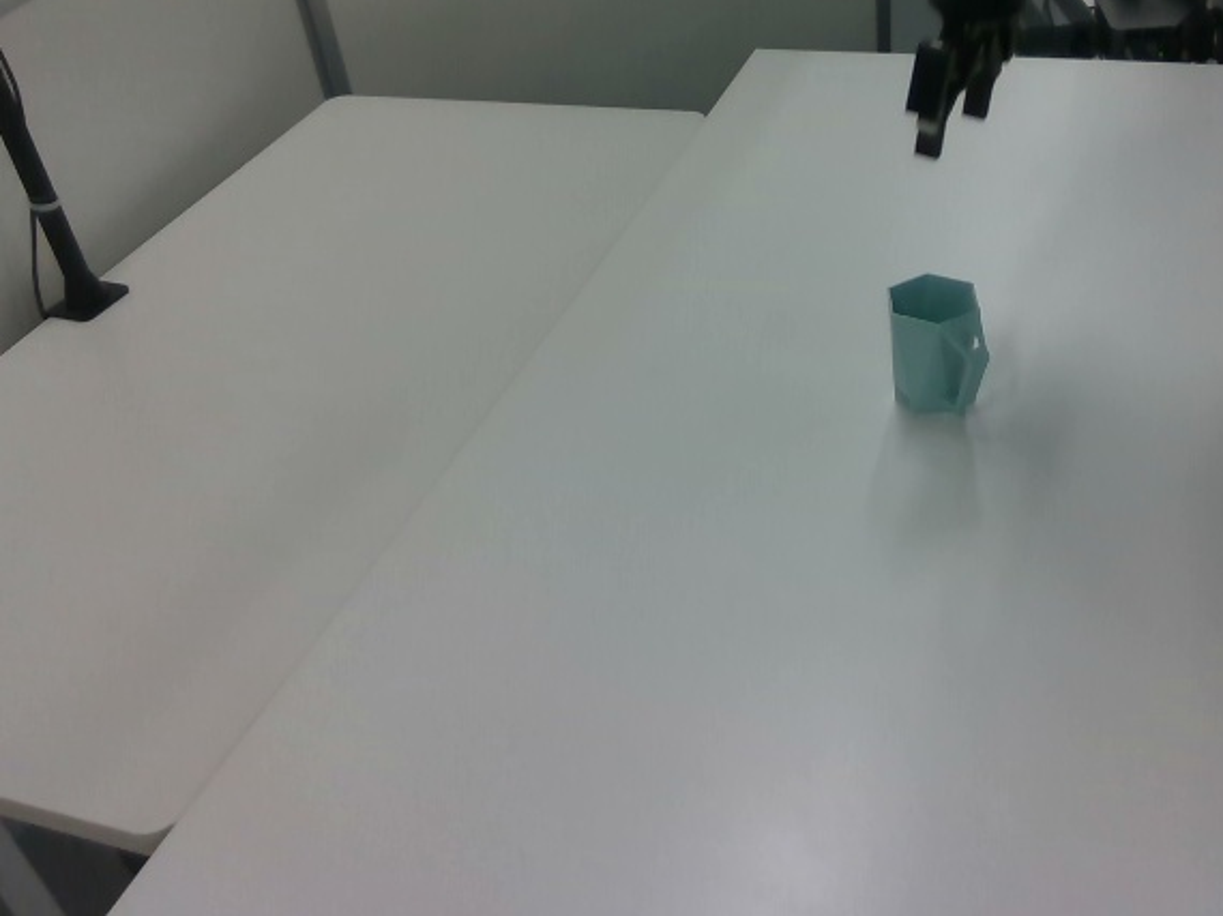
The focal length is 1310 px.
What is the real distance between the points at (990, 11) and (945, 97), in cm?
7.3
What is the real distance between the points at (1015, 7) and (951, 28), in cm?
5.1
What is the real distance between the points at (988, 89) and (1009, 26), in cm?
5.3
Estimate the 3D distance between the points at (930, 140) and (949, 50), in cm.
8.2
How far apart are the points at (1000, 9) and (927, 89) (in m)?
0.082
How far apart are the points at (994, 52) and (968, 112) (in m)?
0.075
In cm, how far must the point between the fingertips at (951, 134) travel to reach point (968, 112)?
4.4
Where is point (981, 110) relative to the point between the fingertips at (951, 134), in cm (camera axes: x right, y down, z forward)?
3.0, -2.5, 2.2
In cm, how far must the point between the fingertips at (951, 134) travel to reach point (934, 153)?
5.0
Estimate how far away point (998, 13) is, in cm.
100.8
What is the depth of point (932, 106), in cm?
102.2
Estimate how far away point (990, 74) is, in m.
1.110
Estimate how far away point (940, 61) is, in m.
1.004
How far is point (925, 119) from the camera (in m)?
1.051
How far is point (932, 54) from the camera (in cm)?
100.7
